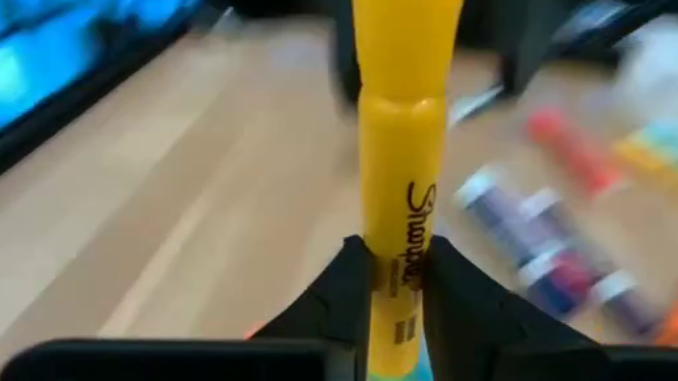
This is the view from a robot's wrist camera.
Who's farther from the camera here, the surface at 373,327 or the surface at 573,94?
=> the surface at 573,94
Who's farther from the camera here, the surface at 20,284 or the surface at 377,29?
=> the surface at 20,284
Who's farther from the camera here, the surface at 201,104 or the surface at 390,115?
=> the surface at 201,104
